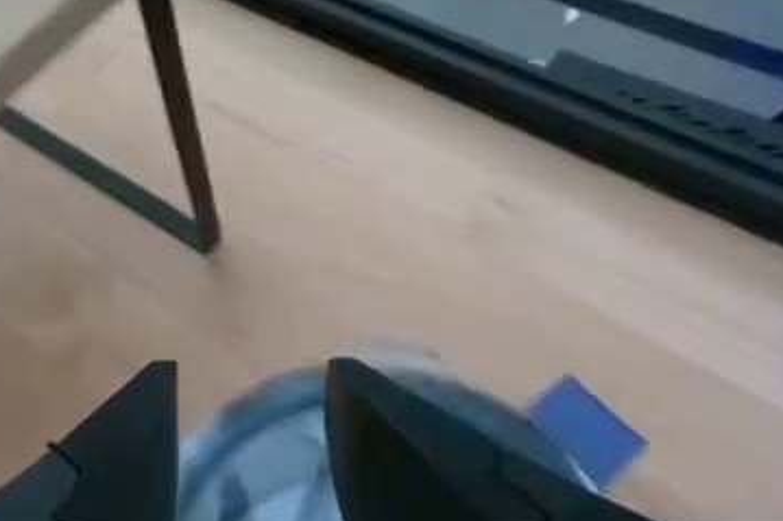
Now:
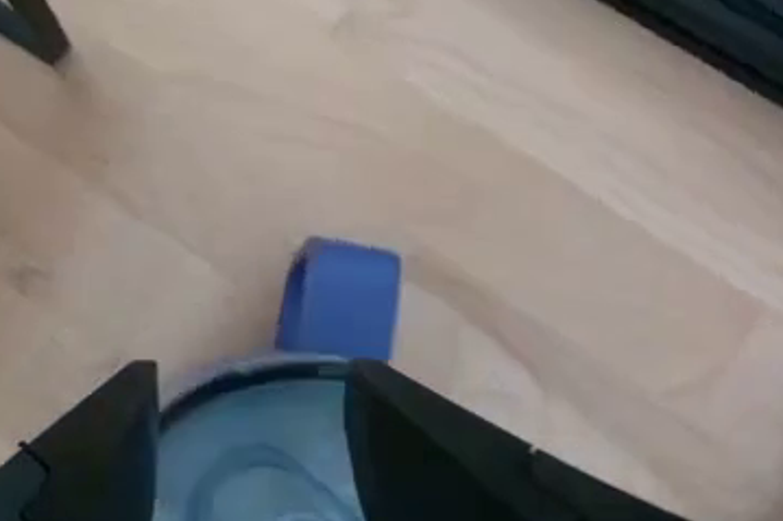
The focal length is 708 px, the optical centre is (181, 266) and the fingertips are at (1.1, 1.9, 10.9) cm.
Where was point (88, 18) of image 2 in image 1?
[236, 218]
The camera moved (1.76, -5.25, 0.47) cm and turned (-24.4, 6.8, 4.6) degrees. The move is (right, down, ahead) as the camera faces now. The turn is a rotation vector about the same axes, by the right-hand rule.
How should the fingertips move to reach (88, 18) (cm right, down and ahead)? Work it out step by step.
Match in image 1: (236, 218)
Lens distortion: small
Corrected for the turn = (236, 218) rotated by (24.4, -6.8, -4.6) degrees = (134, -116)
Shift in y = -116 - 18 = -134 px
Pixels from centre = -116 - 266 = -382 px
Depth = (focal length * move down - pixels from centre * move ahead) / shift = (708 * (-5.25) - (-382) * 0.47) / (-134) = (-3717 - (-179.54)) / (-134) = -3537.46 / (-134) = 26.4 cm
Right of the camera = (x - centre x) * depth / focal length = (88 - 181) * 26.4 / 708 = -3.5 cm
Down from the camera = (y - centre y) * depth / focal length = (18 - 266) * 26.4 / 708 = -9.2 cm
From the fingertips = (right, down, depth) - fingertips = (-3.5, -9.2, 26.4) - (1.1, 1.9, 10.9) = (-4.6, -11.1, 15.5) cm
If I closed now, would that point be between the fingertips? no
